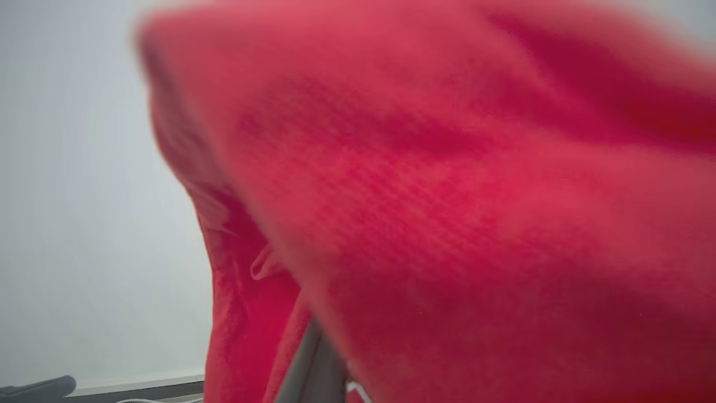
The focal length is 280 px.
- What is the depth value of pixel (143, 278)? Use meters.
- 0.664 m from the camera.
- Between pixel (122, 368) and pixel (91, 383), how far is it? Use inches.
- They're about 4.0 in apart.
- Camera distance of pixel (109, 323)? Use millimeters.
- Close to 675 mm.
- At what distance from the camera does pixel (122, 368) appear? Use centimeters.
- About 71.3 cm.
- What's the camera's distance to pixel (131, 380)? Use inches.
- It's roughly 28.7 in from the lens.
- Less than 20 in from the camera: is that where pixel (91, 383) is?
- no
